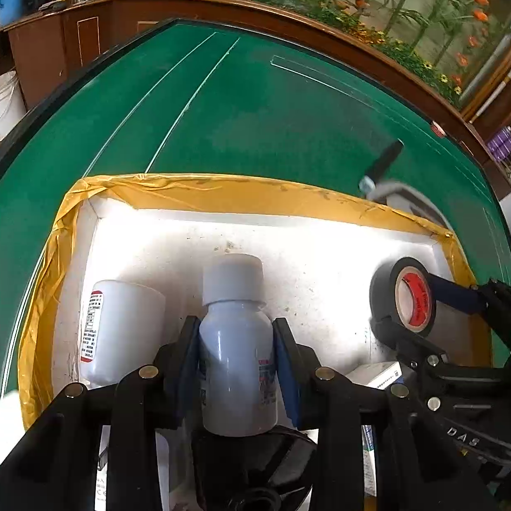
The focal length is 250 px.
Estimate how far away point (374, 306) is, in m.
0.14
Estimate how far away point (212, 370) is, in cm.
9.1
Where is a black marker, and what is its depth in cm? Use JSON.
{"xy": [383, 163], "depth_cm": 21.5}
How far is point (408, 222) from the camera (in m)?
0.17
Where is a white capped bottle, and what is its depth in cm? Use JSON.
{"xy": [234, 345], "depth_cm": 9.1}
